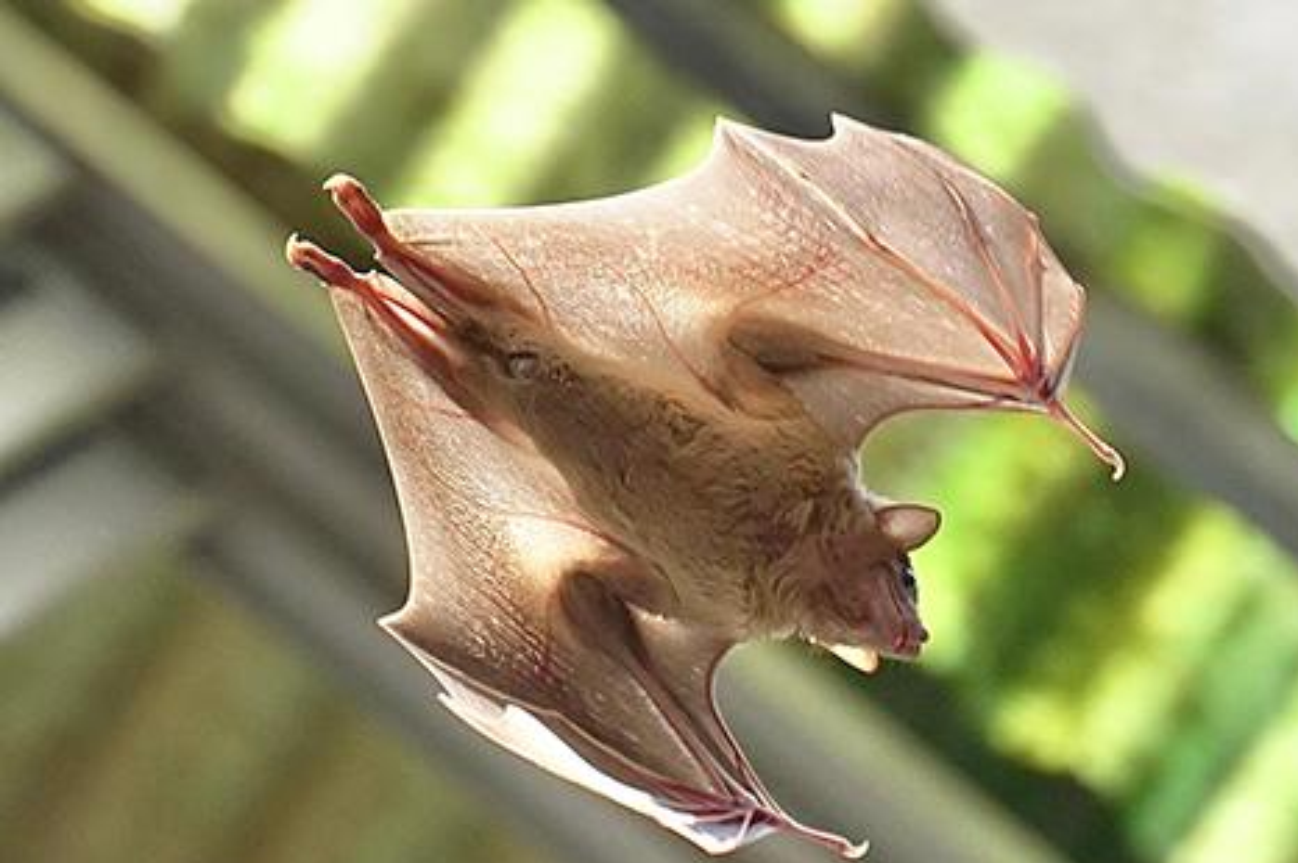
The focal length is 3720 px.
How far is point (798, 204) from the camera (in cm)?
103.1
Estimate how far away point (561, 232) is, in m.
1.017
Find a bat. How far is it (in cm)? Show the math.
Position in the image: (681, 435)
Edges: (421, 661), (981, 176)
Size in the image = sqrt((981 - 421)^2 + (661 - 176)^2) = 741 px
Real size: about 20.5 cm
Depth = focal length * real size / size in the image = 3720 * 20.5 / 741 = 102.9 cm
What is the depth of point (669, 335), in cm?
99.5
